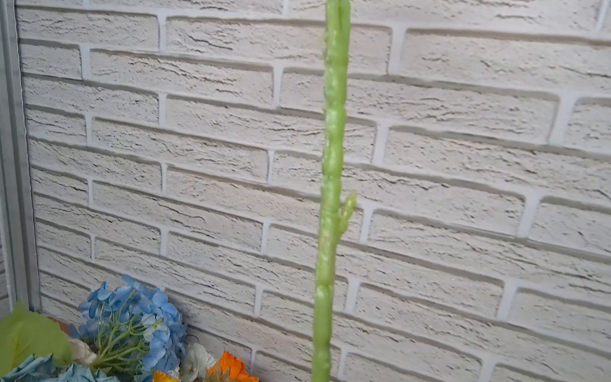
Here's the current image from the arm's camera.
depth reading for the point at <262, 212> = 19.0 inches
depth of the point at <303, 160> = 17.7 inches
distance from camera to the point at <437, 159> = 15.3 inches
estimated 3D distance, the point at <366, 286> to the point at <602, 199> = 10.3 inches
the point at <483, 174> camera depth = 14.7 inches
